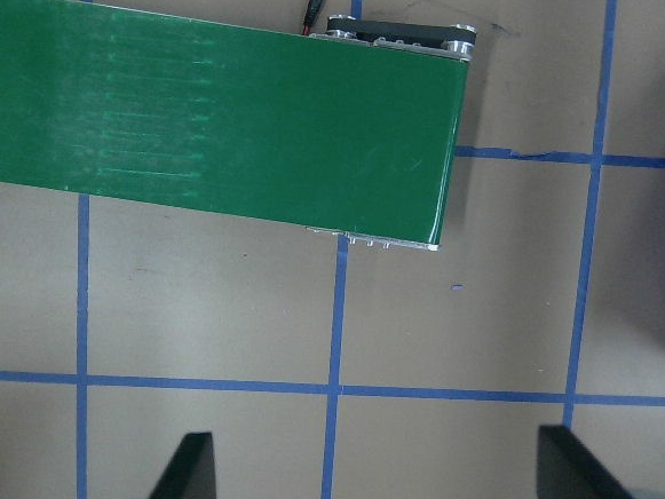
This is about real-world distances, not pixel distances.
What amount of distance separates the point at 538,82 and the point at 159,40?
340 mm

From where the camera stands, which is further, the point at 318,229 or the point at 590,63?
the point at 590,63

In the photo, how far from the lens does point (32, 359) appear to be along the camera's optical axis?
0.514 meters

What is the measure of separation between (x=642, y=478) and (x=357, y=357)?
1.078 ft

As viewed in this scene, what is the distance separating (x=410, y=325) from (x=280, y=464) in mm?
192

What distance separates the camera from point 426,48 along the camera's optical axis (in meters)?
0.416

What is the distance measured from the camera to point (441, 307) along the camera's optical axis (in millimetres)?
520

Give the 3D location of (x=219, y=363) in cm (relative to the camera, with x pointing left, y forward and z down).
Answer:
(11.1, 52.1, 11.1)

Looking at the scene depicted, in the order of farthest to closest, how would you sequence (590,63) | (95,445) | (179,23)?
1. (95,445)
2. (590,63)
3. (179,23)

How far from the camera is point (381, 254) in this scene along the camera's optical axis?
51.1cm

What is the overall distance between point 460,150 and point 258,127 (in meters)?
0.197

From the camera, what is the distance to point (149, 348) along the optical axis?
516 mm

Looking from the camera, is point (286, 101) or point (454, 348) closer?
point (286, 101)

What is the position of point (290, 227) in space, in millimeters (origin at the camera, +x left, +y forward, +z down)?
(40, 505, -21)

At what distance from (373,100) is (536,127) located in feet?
0.582

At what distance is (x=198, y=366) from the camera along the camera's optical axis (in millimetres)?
521

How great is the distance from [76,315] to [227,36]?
0.299 metres

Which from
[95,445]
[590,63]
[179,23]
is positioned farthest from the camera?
[95,445]

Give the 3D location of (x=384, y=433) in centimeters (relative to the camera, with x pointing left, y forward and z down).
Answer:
(-5.2, 53.5, 18.5)

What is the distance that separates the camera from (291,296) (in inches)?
20.23

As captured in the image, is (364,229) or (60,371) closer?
(364,229)

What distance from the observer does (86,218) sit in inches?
19.59

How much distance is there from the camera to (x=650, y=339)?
531 mm
